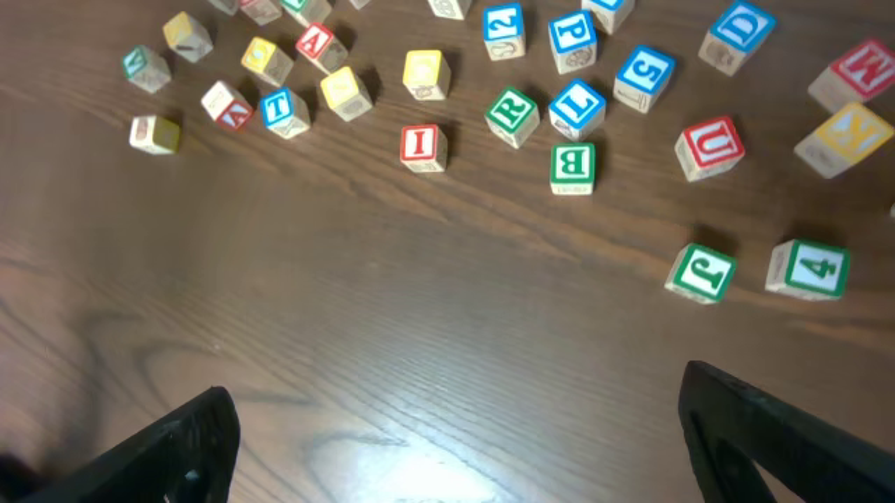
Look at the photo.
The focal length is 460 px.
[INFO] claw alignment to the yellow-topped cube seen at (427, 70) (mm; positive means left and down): (15, -50)
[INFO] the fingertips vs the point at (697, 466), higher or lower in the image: higher
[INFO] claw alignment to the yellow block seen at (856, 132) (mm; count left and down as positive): (-253, -22)
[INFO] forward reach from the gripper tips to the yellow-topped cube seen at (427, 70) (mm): 325
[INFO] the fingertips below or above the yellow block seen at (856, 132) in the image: below
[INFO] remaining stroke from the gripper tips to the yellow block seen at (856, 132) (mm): 211
